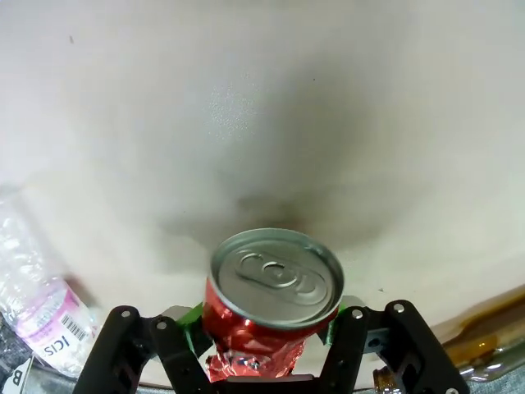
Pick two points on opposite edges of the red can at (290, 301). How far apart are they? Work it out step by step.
True size ≈ 5.0 cm
Opposite edges: (204, 306), (340, 299)
Apparent size = √((340 − 204)² + (306 − 299)²) = 136 px
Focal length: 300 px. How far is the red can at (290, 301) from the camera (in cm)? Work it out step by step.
Depth = focal length × true size ÷ apparent size = 300 × 5.0 ÷ 136 = 11.0 cm
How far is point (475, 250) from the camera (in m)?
0.137
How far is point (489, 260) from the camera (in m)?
0.140
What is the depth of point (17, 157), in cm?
12.6
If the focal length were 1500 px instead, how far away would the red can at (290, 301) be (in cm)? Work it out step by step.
Depth = focal length × true size ÷ apparent size = 1500 × 5.0 ÷ 136 = 55.1 cm
